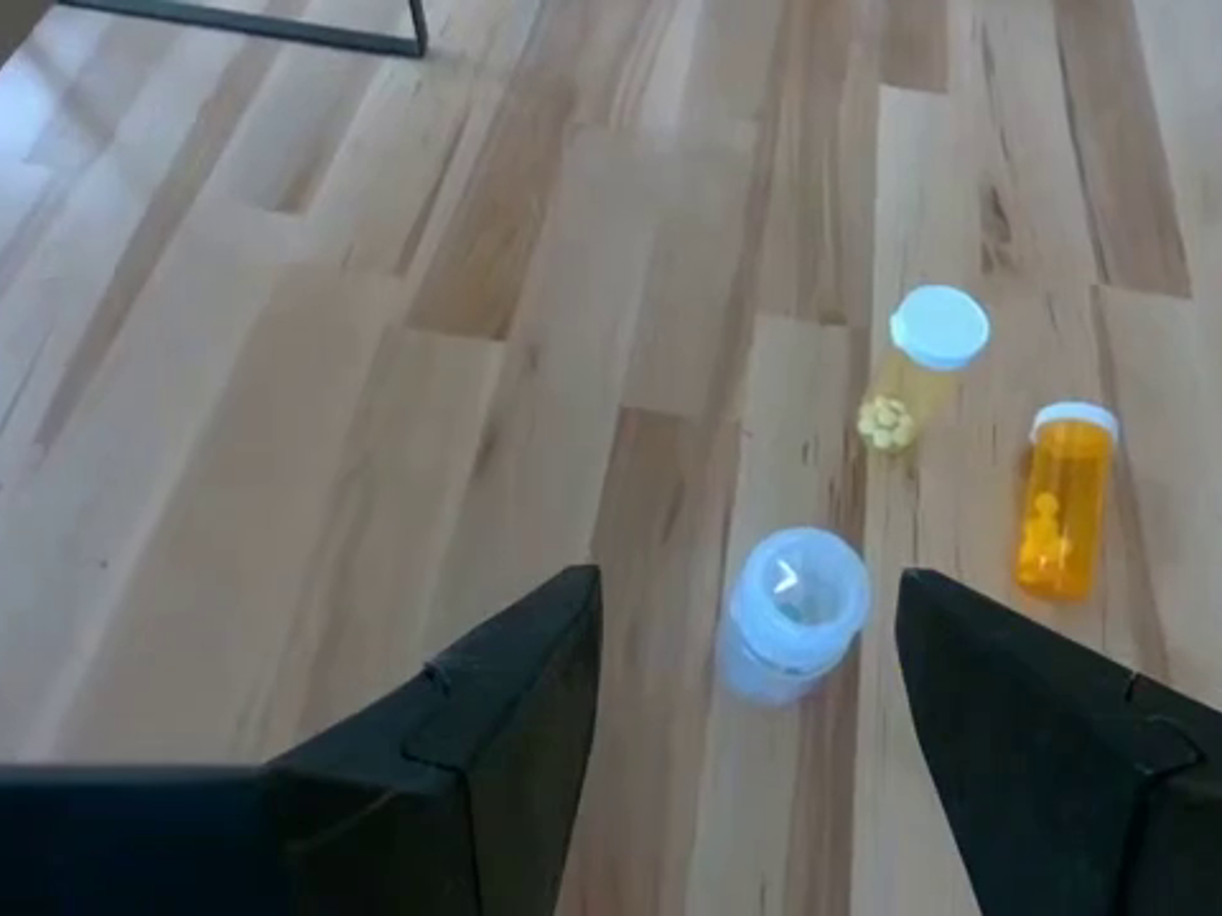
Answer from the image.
The yellowish bottle at (1078, 431): how long? I need it in inches. Digits only.
Answer: 2.6
